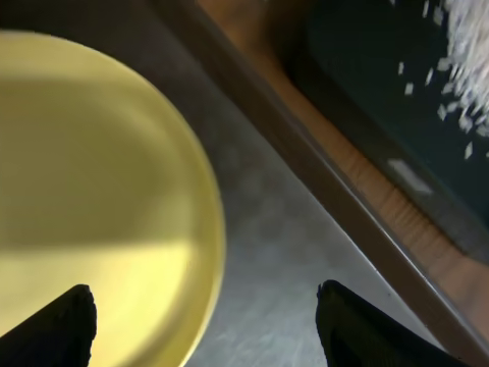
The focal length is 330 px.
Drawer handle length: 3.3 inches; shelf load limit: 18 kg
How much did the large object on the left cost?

Can't tell from the photo.

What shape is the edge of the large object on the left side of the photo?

Its edge is curved, like part of a circle.

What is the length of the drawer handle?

The drawer handle is 3.3 inches long.

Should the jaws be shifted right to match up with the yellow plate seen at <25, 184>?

Nope

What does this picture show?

A close, blurry view shows part of a round yellow plate on a dark grey surface with a raised rim, beside a brown surface and a dark object with small white pieces on it, with dark gripper tips at the bottom edge.

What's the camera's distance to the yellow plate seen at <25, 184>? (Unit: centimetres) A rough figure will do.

The depth at the yellow plate seen at <25, 184> is 16 centimetres.

